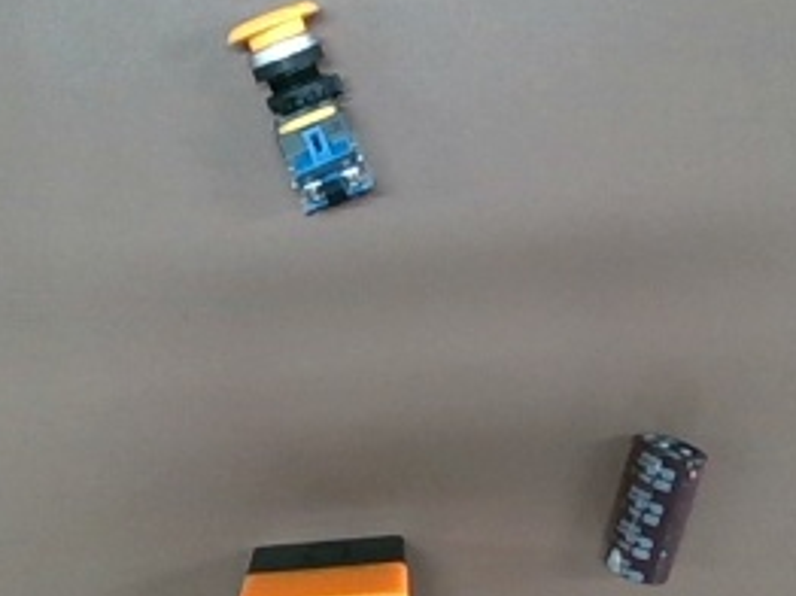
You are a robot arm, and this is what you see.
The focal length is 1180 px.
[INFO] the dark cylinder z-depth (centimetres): 51.3
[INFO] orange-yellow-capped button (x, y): [308, 110]
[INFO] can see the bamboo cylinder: no
